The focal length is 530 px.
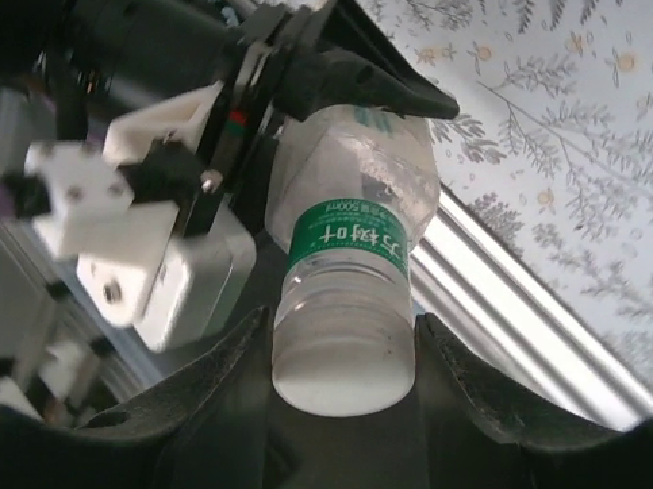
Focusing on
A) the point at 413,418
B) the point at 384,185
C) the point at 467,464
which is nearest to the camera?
the point at 467,464

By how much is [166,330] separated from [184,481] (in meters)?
0.09

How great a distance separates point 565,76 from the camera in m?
0.33

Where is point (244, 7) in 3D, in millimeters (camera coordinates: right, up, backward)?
(-71, 204, -462)

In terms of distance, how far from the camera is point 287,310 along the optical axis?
146 millimetres

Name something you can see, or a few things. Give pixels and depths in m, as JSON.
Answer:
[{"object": "green-labelled bottle", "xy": [352, 246], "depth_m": 0.156}]

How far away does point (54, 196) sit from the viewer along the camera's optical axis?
11.0cm

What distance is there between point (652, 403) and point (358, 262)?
0.32m

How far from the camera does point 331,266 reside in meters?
0.15

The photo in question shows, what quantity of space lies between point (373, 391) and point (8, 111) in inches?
30.64

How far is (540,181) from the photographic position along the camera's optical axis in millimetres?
360

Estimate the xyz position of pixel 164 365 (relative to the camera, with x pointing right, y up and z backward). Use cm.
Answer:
(-20.8, -15.6, -69.3)

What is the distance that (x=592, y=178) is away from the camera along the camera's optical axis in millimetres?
340

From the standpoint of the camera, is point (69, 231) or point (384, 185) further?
point (384, 185)

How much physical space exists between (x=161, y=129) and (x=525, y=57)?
27.9 centimetres

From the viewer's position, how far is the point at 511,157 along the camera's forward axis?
0.37 metres

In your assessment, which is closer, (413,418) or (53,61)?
(53,61)

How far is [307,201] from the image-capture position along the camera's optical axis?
18.6 cm
